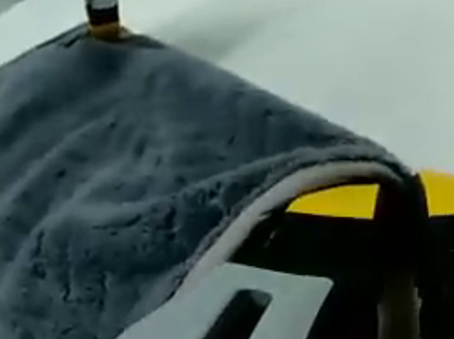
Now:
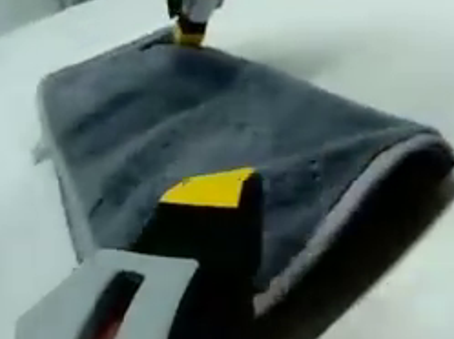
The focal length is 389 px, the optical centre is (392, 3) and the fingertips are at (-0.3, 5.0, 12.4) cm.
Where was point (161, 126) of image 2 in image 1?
[58, 148]
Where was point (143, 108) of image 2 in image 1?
[47, 124]
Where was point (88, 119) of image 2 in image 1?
out of view
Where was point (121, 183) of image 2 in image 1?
[13, 229]
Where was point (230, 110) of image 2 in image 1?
[133, 120]
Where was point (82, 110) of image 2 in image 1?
out of view
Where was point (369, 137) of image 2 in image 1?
[278, 157]
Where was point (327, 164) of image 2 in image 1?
[230, 197]
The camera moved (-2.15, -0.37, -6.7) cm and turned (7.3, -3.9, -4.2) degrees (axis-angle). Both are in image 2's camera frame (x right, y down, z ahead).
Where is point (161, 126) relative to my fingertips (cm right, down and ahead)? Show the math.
In image 1: (58, 148)
Lens distortion: too large to triangulate
Estimated depth ≈ 20.4 cm
Right of the camera ≈ -14.5 cm
Down from the camera ≈ 7.8 cm
Offset = (right, down, depth) - fingertips = (-14.5, 7.8, 20.4) - (-0.3, 5.0, 12.4) = (-14.2, 2.8, 8.0) cm
Would closing now pinch that exact spot? no
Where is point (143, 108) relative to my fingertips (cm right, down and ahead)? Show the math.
In image 1: (47, 124)
Lens distortion: too large to triangulate
Estimated depth ≈ 22.9 cm
Right of the camera ≈ -17.9 cm
Down from the camera ≈ 7.5 cm
Offset = (right, down, depth) - fingertips = (-17.9, 7.5, 22.9) - (-0.3, 5.0, 12.4) = (-17.6, 2.5, 10.5) cm
Would closing now pinch that exact spot? no
